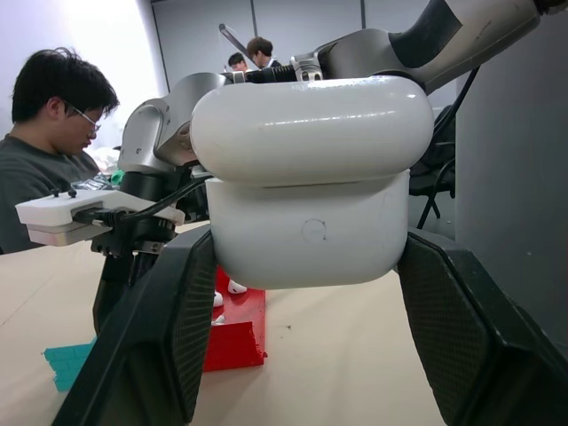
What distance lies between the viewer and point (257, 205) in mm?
83

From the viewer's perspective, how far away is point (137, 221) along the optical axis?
0.245 metres

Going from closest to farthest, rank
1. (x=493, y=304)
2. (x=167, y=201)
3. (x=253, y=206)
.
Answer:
1. (x=493, y=304)
2. (x=253, y=206)
3. (x=167, y=201)

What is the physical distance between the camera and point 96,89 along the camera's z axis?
0.920 meters

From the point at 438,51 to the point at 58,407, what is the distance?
0.380 meters

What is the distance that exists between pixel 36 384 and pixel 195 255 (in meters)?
0.285

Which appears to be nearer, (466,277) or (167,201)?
(466,277)

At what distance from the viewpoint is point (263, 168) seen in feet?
0.245

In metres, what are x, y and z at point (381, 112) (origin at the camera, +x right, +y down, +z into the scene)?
(0.020, -0.021, 0.072)

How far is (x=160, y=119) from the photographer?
11.65 inches

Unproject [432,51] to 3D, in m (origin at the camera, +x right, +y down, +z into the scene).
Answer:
(0.115, -0.125, 0.264)

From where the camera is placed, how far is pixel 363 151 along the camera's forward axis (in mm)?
73

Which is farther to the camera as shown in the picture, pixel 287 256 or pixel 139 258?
pixel 139 258

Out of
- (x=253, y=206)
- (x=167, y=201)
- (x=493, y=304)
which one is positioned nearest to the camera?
(x=493, y=304)

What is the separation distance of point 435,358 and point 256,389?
19.6 centimetres

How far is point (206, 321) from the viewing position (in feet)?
0.265

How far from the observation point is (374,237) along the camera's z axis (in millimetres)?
83

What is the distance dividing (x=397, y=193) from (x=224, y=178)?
0.040 meters

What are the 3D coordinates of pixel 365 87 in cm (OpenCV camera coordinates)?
(1.8, -2.8, 7.5)

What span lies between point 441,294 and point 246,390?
20.6 cm

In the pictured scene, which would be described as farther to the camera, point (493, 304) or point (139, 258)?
point (139, 258)

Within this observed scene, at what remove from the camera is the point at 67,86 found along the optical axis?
0.884 meters
